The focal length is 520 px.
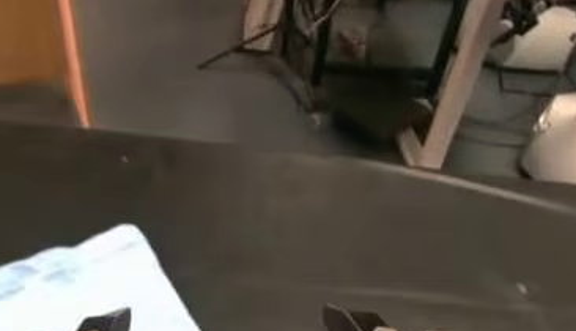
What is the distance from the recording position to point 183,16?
2.766 meters

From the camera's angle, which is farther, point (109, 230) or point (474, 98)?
point (474, 98)

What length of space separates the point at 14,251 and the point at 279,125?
1699mm

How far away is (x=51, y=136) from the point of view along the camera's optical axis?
405 mm

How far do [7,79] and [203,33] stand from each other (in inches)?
43.61

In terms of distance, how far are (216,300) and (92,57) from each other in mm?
2238

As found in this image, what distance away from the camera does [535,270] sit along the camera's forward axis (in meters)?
0.360

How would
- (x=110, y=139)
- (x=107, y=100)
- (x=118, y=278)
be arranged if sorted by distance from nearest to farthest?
(x=118, y=278)
(x=110, y=139)
(x=107, y=100)

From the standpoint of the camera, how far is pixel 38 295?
27.2 centimetres

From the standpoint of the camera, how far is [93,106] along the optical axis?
194.3 cm

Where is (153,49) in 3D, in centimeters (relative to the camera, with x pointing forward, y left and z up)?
(241.3, 63.9, 54.7)

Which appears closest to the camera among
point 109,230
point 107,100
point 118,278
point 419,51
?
point 118,278

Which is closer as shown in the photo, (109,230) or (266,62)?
(109,230)

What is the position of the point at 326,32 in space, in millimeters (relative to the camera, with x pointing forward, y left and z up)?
(2096, -139, 515)

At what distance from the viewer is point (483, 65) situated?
2.629 metres

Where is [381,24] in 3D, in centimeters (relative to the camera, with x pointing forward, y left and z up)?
(295.4, -48.7, 75.5)

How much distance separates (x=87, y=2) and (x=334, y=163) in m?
2.798

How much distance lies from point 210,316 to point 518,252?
0.214 metres

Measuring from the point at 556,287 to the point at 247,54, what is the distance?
2.213 m

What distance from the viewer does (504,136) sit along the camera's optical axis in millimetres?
2147

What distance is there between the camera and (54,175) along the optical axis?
1.201 feet

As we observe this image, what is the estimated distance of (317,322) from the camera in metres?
0.299

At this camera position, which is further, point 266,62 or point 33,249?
point 266,62
